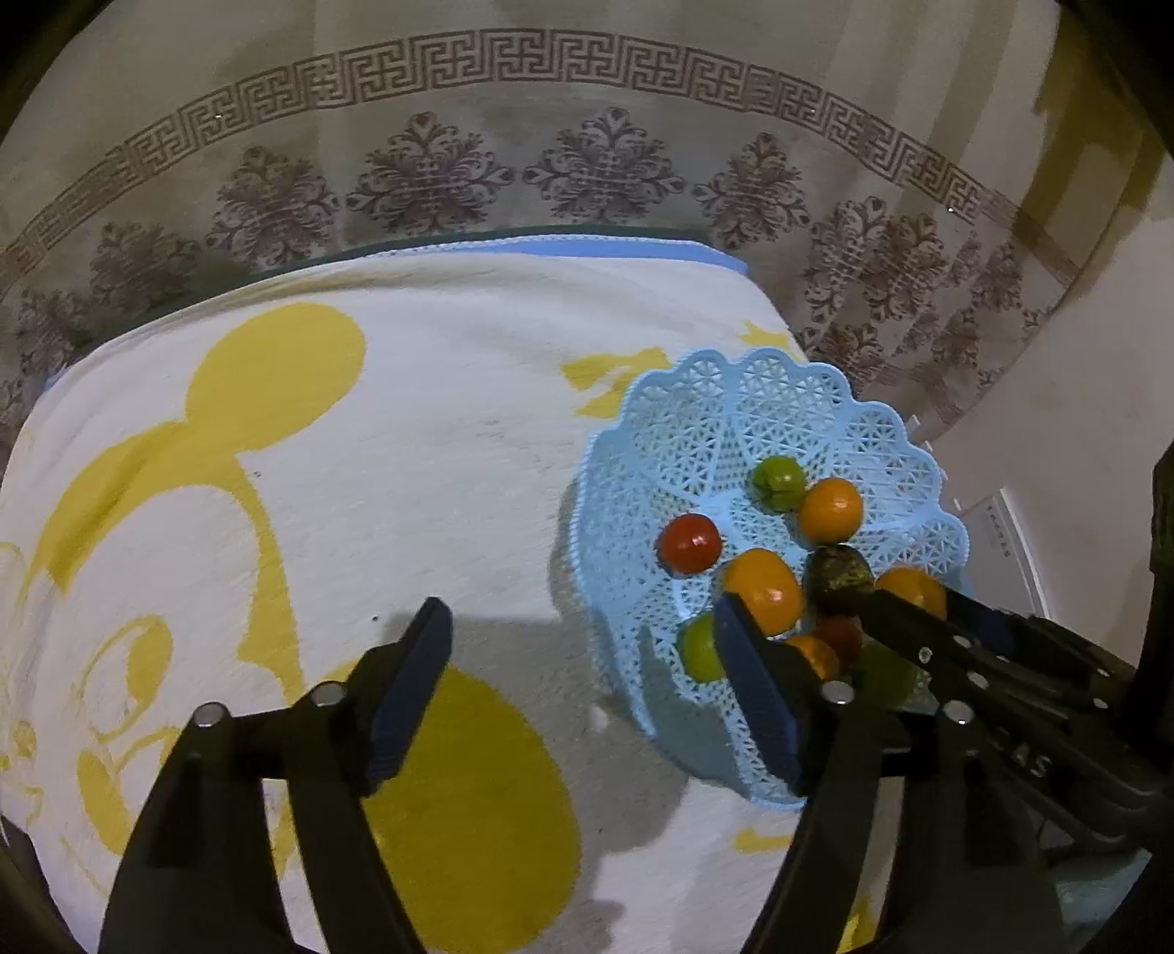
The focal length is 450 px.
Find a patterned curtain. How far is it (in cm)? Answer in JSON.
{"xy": [588, 169], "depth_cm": 33.1}
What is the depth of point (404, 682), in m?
0.08
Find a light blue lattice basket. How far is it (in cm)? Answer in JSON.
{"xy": [742, 412], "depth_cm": 23.1}
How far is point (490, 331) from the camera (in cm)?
27.3
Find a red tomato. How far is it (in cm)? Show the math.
Position in the image: (688, 544)
Edge pixels: (657, 561), (717, 530)
Span in the image = √((717 - 657)² + (561 - 530)²) = 68 px
Physical span ≈ 3.1 cm
Distance from the camera = focal length × physical span / span in the image = 450 × 3.1 / 68 = 20.5 cm
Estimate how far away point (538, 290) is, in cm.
28.8
